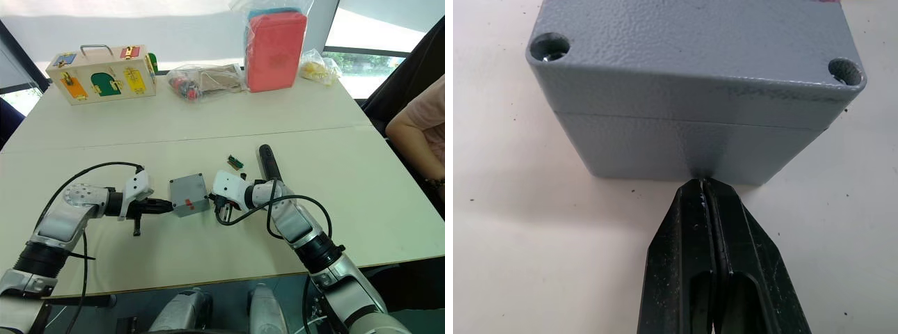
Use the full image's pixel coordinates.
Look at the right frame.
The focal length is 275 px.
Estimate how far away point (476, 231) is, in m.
0.10
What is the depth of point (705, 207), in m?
0.08
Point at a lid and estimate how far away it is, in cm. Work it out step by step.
Pixel: (696, 42)
Endpoints: (530, 46), (860, 67)
Span in the image = √((860 − 530)² + (67 − 46)²) = 331 px
True span ≈ 7.0 cm
Depth = focal length × true span / span in the image = 275 × 7.0 / 331 = 5.8 cm
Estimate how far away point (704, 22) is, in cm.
6.1
